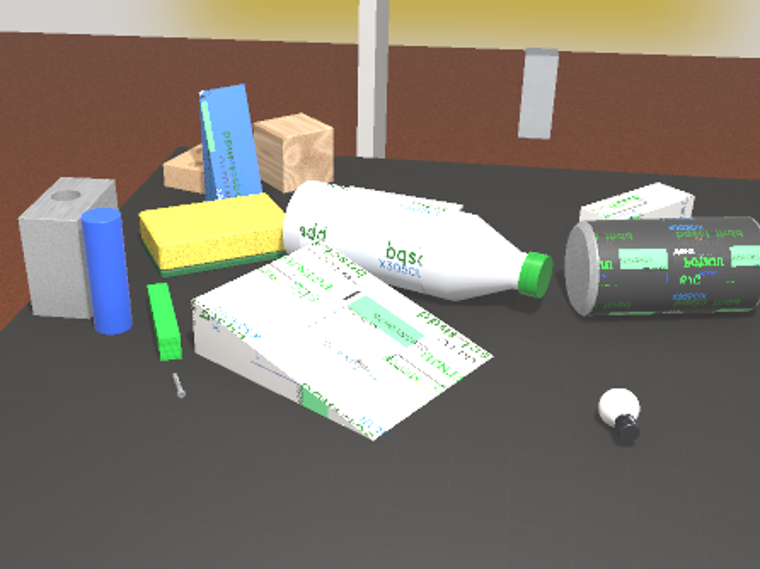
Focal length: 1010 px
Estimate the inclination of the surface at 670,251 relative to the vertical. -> approximately 44°
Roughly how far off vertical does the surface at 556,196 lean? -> approximately 90°
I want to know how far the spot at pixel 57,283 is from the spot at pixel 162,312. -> approximately 0.081 meters
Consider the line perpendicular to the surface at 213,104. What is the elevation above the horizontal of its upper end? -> approximately 16°
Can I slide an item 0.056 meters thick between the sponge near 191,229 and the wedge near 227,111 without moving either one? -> nope
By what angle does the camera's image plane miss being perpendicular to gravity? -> approximately 63°
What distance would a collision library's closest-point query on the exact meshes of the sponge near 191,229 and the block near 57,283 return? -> approximately 0.023 meters
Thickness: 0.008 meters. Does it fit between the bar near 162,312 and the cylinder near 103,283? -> yep
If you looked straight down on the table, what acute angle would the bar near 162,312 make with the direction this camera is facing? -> approximately 17°
